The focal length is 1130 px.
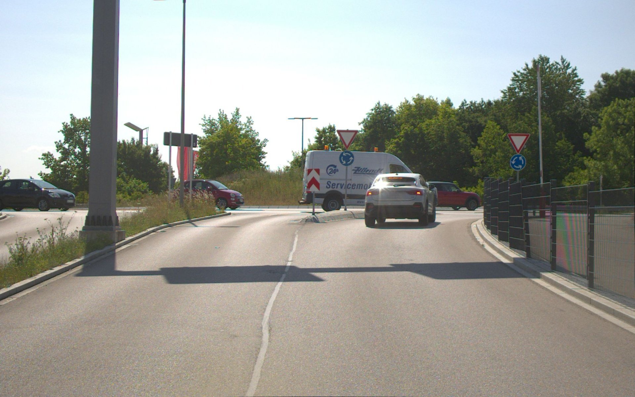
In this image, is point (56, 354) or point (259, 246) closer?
point (56, 354)

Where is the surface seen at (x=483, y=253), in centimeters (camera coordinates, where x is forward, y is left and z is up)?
(2140, -317, -111)

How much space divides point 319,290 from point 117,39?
40.3 feet

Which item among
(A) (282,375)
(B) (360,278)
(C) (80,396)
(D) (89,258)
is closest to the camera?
(C) (80,396)

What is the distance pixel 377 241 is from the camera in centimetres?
2527

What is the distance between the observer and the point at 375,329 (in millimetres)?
11562

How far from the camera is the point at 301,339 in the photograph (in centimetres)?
1073

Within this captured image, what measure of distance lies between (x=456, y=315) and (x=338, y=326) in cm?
154

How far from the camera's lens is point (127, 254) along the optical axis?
2213 cm

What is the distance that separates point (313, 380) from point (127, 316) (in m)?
4.68

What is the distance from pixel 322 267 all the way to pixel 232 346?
28.2 ft

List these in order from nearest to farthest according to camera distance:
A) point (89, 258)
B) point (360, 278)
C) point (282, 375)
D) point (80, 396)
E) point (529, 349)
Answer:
point (80, 396)
point (282, 375)
point (529, 349)
point (360, 278)
point (89, 258)

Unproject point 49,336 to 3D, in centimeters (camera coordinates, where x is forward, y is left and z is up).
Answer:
(1134, 266, -141)

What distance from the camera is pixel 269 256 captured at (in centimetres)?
2120

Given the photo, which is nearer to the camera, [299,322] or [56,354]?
[56,354]

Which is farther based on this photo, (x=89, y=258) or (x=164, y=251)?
(x=164, y=251)

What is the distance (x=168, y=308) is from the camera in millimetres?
13418

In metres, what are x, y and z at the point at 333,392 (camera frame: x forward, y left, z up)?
(8.12, -0.13, -1.41)

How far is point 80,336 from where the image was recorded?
1134cm

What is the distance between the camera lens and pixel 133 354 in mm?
10080

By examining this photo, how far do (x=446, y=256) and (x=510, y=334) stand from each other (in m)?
9.78

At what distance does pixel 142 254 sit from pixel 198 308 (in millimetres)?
9095

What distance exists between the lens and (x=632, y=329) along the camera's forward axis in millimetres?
11492
